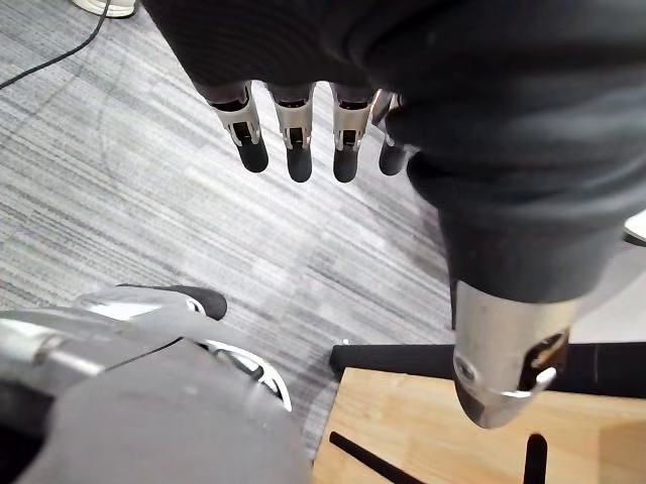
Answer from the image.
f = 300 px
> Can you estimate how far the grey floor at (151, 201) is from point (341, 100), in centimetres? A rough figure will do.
About 71cm
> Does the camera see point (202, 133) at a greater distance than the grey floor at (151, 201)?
Yes
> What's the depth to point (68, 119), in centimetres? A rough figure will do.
About 67cm
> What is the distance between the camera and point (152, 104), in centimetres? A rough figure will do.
About 78cm
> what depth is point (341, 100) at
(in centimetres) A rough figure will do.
About 14cm
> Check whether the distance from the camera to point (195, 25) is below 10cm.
Yes
